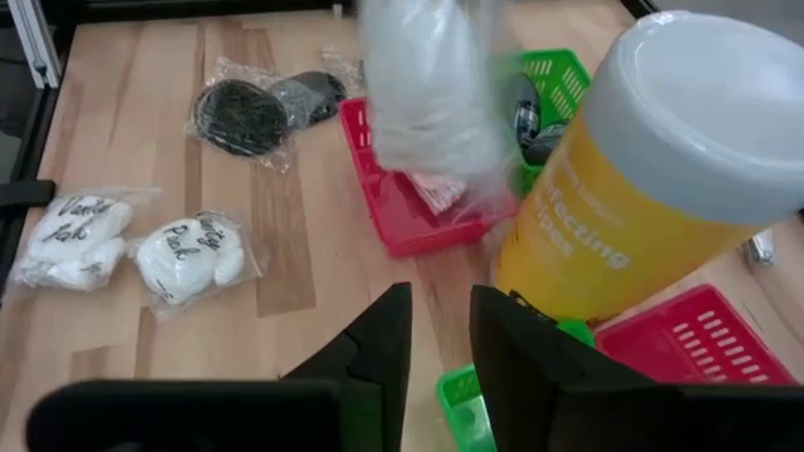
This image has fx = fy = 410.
**A vertical line starts at the photo's centre and slides sideways. To cross the green basket seen at [554, 68] before reaching a side edge, which way should it slide, right or left?**
Right.

**Sharing only one half of the picture, right or left, which half would mostly show the red basket seen at [687, 340]?**
Right.

